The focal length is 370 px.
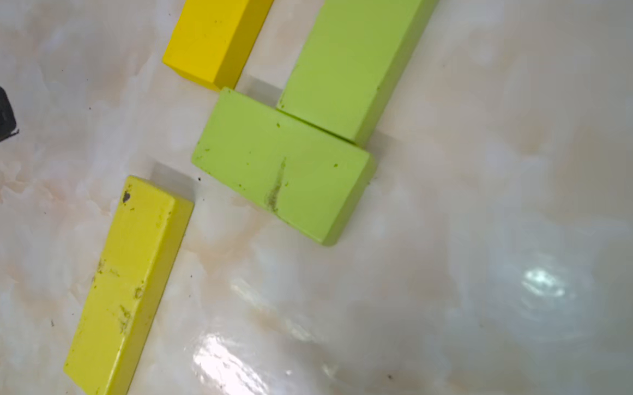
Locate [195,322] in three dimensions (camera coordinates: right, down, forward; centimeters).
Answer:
(-5.0, 4.8, 14.1)

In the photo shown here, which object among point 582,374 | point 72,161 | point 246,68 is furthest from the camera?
point 72,161

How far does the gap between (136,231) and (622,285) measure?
0.501ft

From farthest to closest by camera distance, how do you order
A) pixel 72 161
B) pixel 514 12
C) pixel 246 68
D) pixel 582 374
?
pixel 72 161 > pixel 246 68 > pixel 514 12 > pixel 582 374

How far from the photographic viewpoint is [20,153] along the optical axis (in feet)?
0.63

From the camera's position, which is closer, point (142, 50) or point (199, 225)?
point (199, 225)

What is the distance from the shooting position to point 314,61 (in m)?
0.13

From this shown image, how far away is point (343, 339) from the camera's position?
125 mm

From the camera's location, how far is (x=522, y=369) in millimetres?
112

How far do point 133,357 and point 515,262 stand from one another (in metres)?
0.14

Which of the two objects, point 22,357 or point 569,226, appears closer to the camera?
point 569,226

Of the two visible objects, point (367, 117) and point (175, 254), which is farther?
point (175, 254)

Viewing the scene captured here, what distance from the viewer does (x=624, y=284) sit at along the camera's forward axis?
111 mm

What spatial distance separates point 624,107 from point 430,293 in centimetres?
6.5

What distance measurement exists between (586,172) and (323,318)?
8.2cm

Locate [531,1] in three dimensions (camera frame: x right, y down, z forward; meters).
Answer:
(0.060, -0.052, 0.129)

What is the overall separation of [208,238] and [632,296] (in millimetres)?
127

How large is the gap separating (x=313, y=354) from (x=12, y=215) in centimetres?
19.4

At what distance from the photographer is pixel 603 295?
0.365 feet

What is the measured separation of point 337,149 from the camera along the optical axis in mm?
122

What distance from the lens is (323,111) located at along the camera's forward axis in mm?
125

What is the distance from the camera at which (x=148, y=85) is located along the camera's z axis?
0.17 m

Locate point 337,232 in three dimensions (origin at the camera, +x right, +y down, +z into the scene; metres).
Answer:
(0.006, 0.011, 0.126)
